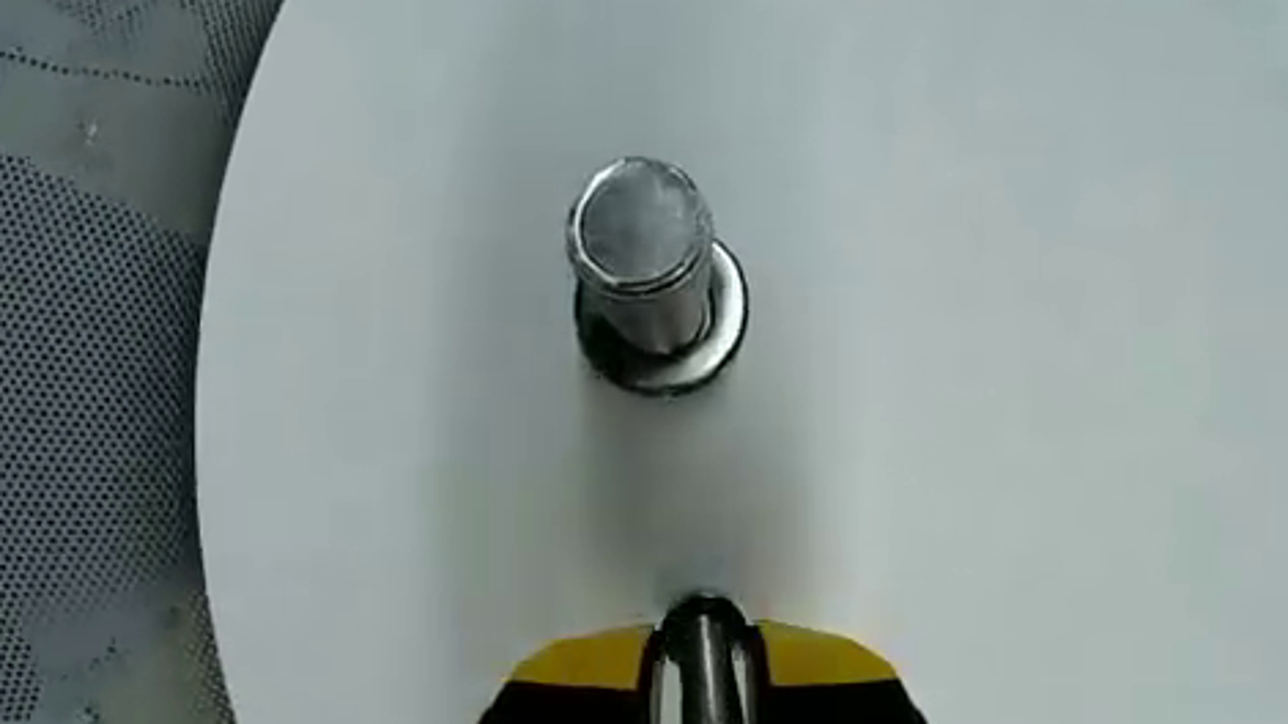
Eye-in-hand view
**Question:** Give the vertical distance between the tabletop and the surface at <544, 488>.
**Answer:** Its height is 0.0 inches.

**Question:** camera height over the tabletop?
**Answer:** The camera is at 5.3 inches.

